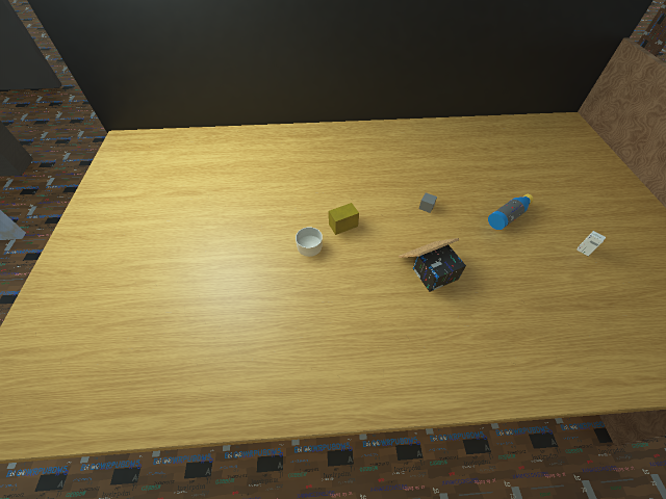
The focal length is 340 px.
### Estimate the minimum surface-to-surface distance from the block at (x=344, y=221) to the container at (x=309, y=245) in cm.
4.7

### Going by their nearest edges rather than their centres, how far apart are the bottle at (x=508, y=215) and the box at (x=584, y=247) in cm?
16.2

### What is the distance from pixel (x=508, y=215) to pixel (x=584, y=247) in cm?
21.2

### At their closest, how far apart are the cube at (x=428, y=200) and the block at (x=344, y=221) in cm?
20.0

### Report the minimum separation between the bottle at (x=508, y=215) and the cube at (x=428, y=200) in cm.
15.4

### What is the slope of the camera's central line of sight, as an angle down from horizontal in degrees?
53

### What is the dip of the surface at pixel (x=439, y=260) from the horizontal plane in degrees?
0

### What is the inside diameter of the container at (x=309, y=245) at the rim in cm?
6.9

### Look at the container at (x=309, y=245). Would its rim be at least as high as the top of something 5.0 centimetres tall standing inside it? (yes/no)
no

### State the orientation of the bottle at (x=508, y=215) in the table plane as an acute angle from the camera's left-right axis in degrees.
37

